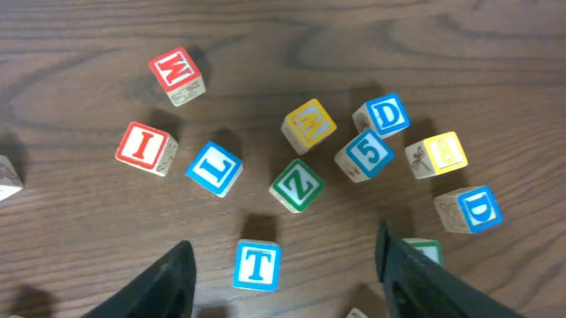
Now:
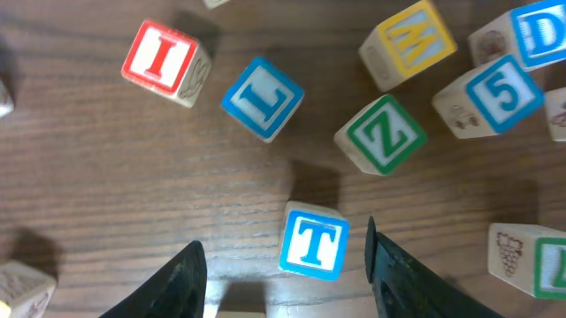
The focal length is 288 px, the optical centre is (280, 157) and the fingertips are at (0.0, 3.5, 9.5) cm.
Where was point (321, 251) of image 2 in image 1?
[262, 270]
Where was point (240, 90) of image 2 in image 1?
[199, 163]
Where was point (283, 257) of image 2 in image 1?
[236, 278]
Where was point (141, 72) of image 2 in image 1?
[129, 156]
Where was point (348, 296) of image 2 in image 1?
[291, 308]
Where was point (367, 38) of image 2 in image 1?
[283, 122]
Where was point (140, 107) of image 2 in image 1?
[125, 179]
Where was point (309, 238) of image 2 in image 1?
[253, 261]
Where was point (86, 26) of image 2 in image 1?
[84, 123]
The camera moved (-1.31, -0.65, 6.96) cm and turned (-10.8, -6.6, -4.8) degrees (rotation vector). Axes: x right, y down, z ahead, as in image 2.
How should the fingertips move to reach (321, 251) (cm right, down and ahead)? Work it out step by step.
In image 1: (262, 270)
Lens distortion: small
Without the rotation = (262, 270) rotated by (10.8, 6.6, 4.8) degrees = (289, 210)
Disparity in y = 210 - 251 = -41 px
Pixels from centre = 210 - 157 = 53 px
Depth = (focal length * move down - pixels from centre * move ahead) / disparity = (288 * (-0.65) - 53 * 6.96) / (-41) = (-187.2 - 368.88) / (-41) = -556.08 / (-41) = 13.6 cm
Right of the camera = (x - centre x) * depth / focal length = (321 - 280) * 13.6 / 288 = 1.9 cm
Down from the camera = (y - centre y) * depth / focal length = (251 - 157) * 13.6 / 288 = 4.4 cm
From the fingertips = (right, down, depth) - fingertips = (1.9, 4.4, 13.6) - (0.0, 3.5, 9.5) = (1.9, 0.9, 4.1) cm
Would closing now pinch that exact spot? no
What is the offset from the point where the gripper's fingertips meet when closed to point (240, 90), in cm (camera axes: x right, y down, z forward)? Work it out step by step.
In image 1: (199, 163)
Lens distortion: small
Without the rotation = (199, 163) rotated by (10.8, 6.6, 4.8) degrees = (235, 103)
Disparity in y = 103 - 90 = 13 px
Pixels from centre = 103 - 157 = -54 px
Depth = (focal length * move down - pixels from centre * move ahead) / disparity = (288 * (-0.65) - (-54) * 6.96) / 13 = (-187.2 - (-375.84)) / 13 = 188.64 / 13 = 14.5 cm
Right of the camera = (x - centre x) * depth / focal length = (240 - 280) * 14.5 / 288 = -2.0 cm
Down from the camera = (y - centre y) * depth / focal length = (90 - 157) * 14.5 / 288 = -3.4 cm
From the fingertips = (right, down, depth) - fingertips = (-2.0, -3.4, 14.5) - (0.0, 3.5, 9.5) = (-2.0, -6.9, 5.0) cm
Would closing now pinch that exact spot? no
